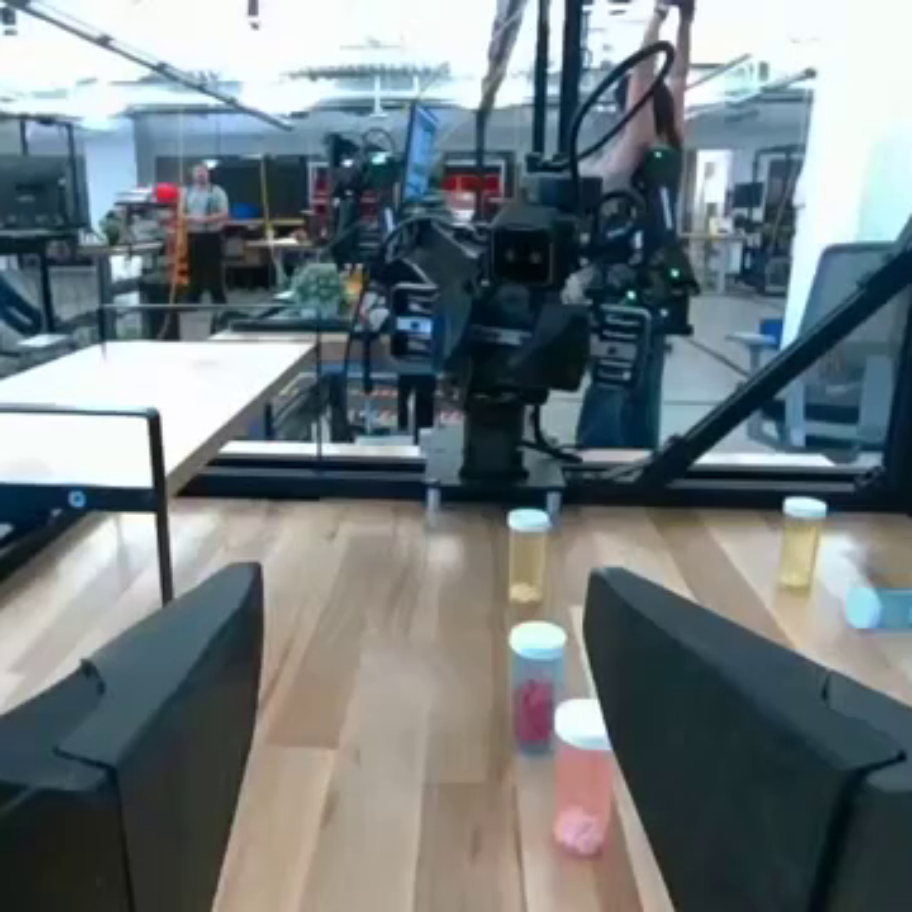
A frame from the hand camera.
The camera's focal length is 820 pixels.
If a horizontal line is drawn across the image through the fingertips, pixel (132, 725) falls below it.
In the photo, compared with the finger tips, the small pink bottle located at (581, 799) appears lower.
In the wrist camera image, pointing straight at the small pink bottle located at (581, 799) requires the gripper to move down.
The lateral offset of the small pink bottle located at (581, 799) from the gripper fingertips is 7.8 centimeters to the right.
